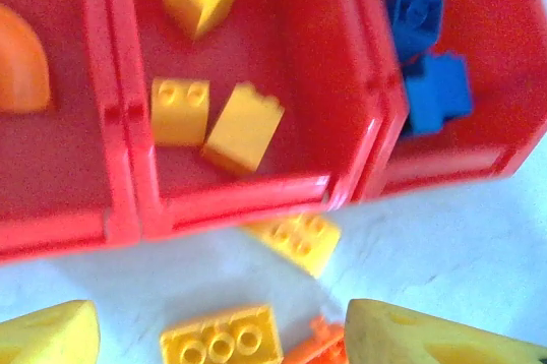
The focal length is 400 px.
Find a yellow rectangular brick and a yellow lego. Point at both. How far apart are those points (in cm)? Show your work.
Yellow rectangular brick: pixel (303, 238), depth ~ 23.8 cm
Yellow lego: pixel (210, 350), depth ~ 21.3 cm
Gap across the image ~ 7.8 cm
Depth gap = 23.8 - 21.3 = 2.5 cm
Total distance = sqrt(gap across the image**2 + depth gap**2) = sqrt(7.8**2 + 2.5**2) = 8.2 cm
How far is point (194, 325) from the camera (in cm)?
21.5
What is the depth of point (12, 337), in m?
0.072
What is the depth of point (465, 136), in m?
0.270
